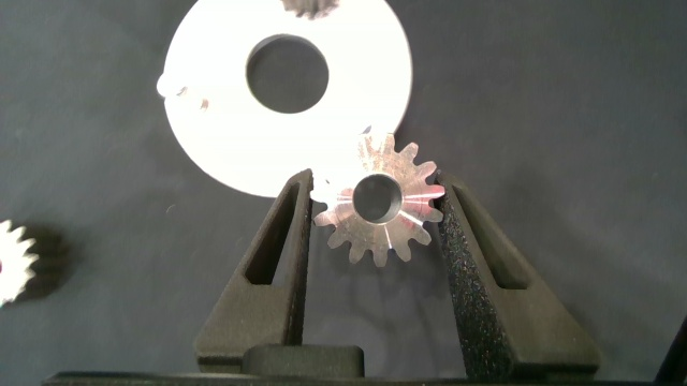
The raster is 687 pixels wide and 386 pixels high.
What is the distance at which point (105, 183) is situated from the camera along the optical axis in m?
0.195

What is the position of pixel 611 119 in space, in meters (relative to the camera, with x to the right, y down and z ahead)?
(0.156, -0.043, 0.201)

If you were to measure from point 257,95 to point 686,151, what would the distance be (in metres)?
0.249

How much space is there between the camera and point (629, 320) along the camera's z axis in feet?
0.623

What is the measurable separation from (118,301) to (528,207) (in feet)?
0.765

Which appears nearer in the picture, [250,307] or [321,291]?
[250,307]

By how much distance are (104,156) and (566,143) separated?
265 millimetres

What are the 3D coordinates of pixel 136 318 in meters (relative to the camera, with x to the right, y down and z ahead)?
(-0.112, 0.069, 0.187)

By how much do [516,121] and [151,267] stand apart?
22.2 centimetres

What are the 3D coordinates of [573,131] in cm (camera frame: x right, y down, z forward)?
(13.4, -3.6, 20.0)

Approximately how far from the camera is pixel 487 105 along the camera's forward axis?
0.662ft

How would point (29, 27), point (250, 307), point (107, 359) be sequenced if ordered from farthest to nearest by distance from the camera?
point (29, 27), point (107, 359), point (250, 307)

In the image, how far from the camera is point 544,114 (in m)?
0.201

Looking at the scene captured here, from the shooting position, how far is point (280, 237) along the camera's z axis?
9.4cm

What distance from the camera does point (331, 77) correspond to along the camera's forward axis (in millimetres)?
198

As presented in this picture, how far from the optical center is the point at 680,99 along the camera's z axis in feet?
0.663

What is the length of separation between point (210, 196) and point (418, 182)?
131mm

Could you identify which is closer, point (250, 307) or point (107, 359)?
point (250, 307)

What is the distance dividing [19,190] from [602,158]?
332 millimetres

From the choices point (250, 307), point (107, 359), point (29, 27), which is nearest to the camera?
point (250, 307)

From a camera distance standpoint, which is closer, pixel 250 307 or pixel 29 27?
pixel 250 307

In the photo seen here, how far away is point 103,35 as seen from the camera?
0.205 meters

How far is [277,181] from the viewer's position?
19.1 cm
